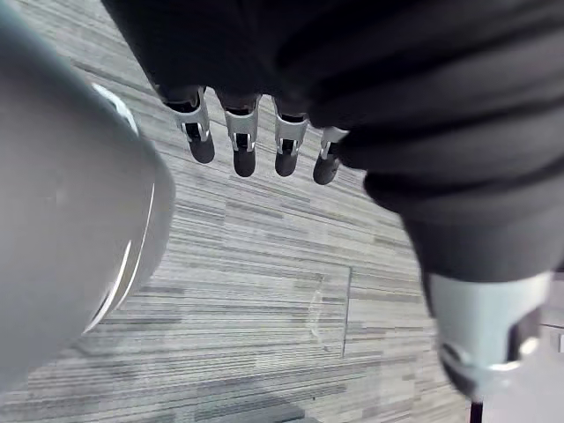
Q: Find the distance between the surface at (105, 404) and the surface at (312, 101). Give it in cm.
A: 67.2 cm
Q: Find the depth of the surface at (168, 49). Give it in cm.
A: 6.9 cm
Q: I want the depth gap: how far behind the surface at (105, 404) is the surface at (400, 254) in cm?
A: 48.6 cm
Q: Looking at this photo, what's the depth of the surface at (69, 233) in cm?
A: 9.9 cm
Q: So how far away from us is the surface at (295, 378) in this picture in cm?
A: 71.5 cm
